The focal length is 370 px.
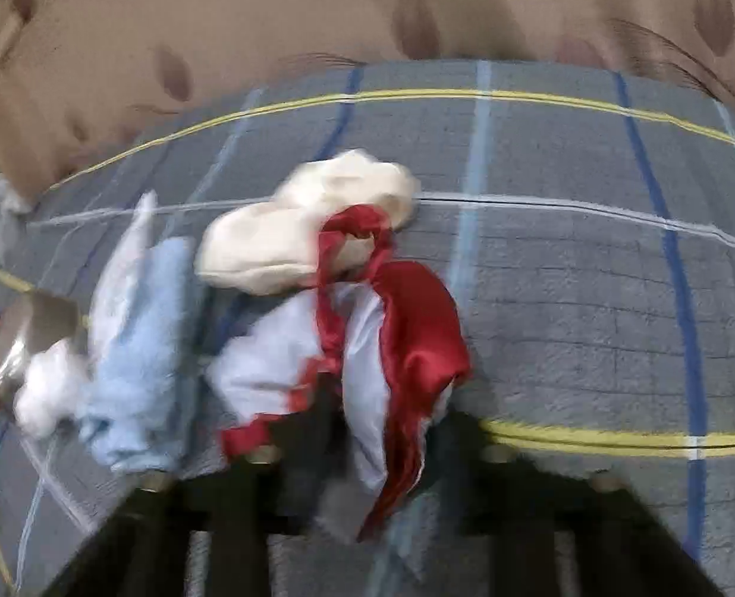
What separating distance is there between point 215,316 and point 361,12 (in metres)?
0.26

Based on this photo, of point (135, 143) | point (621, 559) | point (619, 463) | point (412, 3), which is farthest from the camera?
point (135, 143)

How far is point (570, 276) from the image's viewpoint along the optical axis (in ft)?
0.44

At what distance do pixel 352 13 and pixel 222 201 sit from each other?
190mm

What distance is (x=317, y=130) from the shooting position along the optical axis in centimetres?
24.6

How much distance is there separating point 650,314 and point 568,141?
0.12 metres

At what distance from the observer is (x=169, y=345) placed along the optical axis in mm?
133

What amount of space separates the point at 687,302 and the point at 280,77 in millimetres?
368

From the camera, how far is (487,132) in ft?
0.65

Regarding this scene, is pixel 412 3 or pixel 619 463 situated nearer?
pixel 619 463

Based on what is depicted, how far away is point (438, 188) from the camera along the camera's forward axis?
0.18 m

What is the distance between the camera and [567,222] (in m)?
0.15

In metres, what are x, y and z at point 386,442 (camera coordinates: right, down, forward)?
(0.005, 0.038, 0.091)

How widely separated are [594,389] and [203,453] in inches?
6.00

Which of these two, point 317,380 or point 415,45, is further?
point 415,45

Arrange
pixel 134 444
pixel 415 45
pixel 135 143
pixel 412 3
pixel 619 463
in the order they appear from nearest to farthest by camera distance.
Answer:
1. pixel 619 463
2. pixel 134 444
3. pixel 412 3
4. pixel 415 45
5. pixel 135 143

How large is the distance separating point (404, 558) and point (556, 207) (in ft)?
0.53

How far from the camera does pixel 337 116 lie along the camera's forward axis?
24.8 centimetres

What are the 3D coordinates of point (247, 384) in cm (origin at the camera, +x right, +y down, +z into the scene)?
(-4.4, 3.1, 12.6)

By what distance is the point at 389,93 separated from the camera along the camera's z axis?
0.24 m

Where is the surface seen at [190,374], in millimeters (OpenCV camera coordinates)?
(-76, 33, 142)

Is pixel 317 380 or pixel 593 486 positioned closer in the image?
pixel 593 486

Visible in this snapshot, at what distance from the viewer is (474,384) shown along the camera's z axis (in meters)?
0.12
